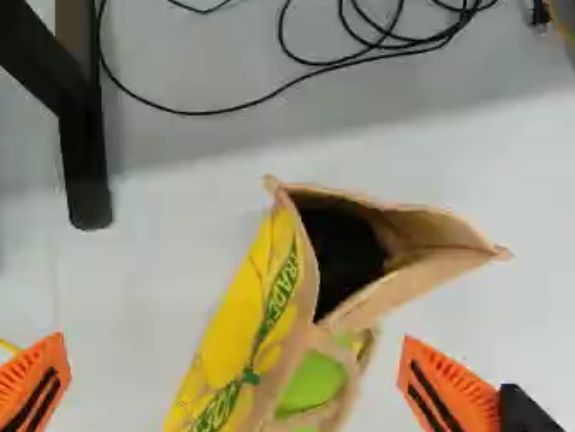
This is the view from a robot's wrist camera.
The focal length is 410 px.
how far away is the spot at pixel x=269, y=71 from the camera in this shot
Use centimeters. No need to be exact. Answer: Depth: 75 centimeters.
How far into the scene is the spot at pixel x=379, y=179, counting from the camera in centimeters? No need to be exact. Answer: The depth is 70 centimeters.
The spot at pixel x=414, y=102 or the spot at pixel x=80, y=379: which one is nearer the camera? Answer: The spot at pixel x=80, y=379 is closer.
